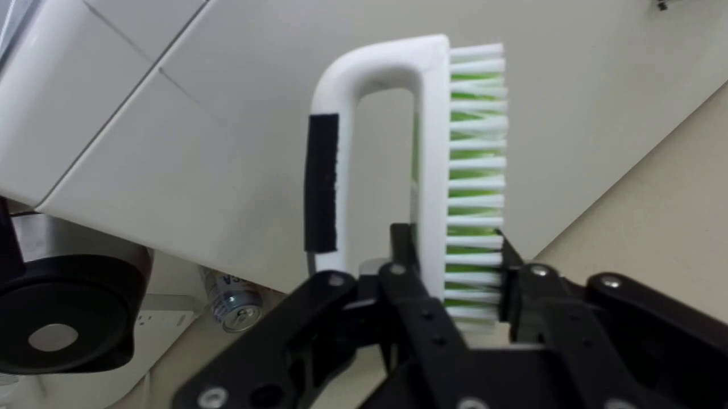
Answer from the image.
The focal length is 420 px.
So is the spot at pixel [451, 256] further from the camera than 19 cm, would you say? Nope
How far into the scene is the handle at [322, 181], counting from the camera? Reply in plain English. The handle at [322, 181] has a depth from the camera of 13.8 cm.
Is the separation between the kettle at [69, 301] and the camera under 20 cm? Nope
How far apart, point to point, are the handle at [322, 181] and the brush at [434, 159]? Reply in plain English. The 3D distance between the handle at [322, 181] and the brush at [434, 159] comes to 3.7 cm.
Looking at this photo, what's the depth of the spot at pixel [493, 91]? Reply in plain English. The depth of the spot at pixel [493, 91] is 13.3 cm.
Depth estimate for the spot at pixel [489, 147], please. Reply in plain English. From the viewpoint of this photo, the spot at pixel [489, 147] is 13.4 cm away.
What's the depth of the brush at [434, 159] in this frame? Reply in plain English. Along the camera's viewing axis, the brush at [434, 159] is 13.2 cm out.
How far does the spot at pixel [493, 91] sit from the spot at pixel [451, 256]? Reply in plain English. Taking depth into account, the spot at pixel [451, 256] and the spot at pixel [493, 91] are 5.5 cm apart.
